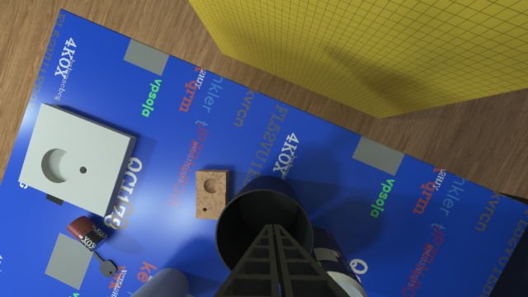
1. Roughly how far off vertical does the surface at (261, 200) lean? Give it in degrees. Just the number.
90
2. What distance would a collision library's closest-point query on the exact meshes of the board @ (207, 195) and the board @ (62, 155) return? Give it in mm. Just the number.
110
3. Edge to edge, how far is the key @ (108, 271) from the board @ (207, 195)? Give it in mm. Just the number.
163
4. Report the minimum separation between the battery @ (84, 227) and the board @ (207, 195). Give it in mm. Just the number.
147
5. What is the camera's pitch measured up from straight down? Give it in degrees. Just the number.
5
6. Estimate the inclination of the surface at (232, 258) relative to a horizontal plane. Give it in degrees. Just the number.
88
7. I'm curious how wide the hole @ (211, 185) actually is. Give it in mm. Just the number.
22
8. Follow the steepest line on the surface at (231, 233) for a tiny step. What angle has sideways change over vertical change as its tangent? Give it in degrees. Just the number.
3
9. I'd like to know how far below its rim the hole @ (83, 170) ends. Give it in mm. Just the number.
7
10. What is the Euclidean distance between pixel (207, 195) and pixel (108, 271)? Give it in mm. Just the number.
212
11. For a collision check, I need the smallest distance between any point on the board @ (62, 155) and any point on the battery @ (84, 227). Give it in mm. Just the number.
13
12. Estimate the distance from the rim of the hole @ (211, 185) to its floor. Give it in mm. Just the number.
5
